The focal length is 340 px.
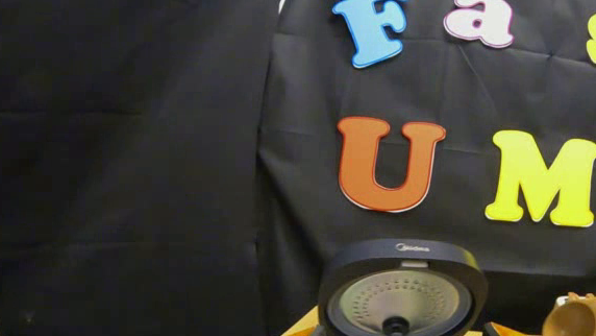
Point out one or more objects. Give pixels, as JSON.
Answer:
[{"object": "wooden spoon", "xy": [586, 319]}]

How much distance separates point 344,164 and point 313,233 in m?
0.25

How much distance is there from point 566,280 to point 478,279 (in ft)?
2.15

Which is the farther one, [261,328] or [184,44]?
[261,328]

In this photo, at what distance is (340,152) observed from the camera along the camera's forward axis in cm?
98.0

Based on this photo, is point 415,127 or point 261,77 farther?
point 261,77

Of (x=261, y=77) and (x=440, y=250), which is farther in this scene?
(x=261, y=77)

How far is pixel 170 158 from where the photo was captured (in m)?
0.83

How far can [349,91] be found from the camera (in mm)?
980

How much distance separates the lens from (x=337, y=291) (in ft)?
1.21

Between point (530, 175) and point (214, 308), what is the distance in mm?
1033

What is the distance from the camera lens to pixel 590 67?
0.65 meters

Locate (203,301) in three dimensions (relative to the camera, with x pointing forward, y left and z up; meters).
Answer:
(0.897, 0.311, -0.423)

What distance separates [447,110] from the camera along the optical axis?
2.799 ft

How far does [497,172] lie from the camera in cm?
78.8

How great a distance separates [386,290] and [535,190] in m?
0.65

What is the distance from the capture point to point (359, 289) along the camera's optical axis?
14.95 inches

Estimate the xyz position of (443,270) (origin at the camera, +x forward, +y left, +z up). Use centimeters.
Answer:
(33.0, -15.7, -13.2)
